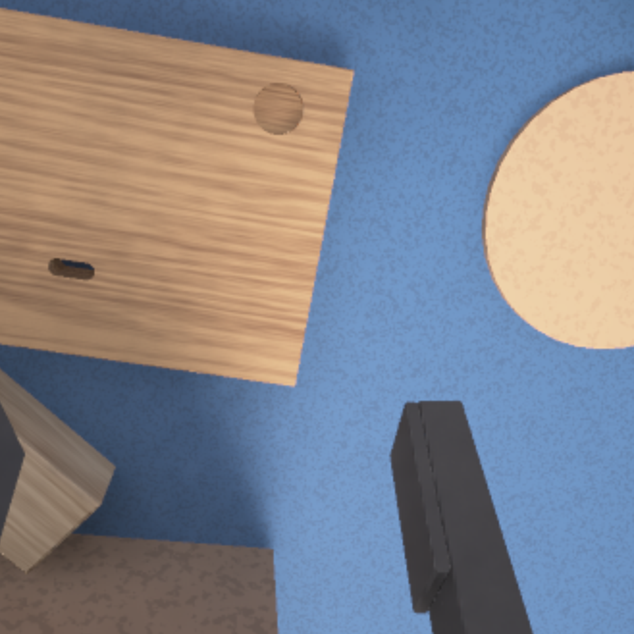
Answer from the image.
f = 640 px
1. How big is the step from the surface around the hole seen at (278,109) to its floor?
About 0.004 m.
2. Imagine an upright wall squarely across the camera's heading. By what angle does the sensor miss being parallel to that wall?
About 73°.
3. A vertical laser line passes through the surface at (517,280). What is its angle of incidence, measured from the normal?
About 0°.
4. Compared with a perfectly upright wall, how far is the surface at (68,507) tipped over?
About 90°.
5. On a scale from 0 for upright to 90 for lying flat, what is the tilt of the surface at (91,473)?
About 0°.
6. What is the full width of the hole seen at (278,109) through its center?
About 0.015 m.
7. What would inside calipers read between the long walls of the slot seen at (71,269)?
About 0.006 m.
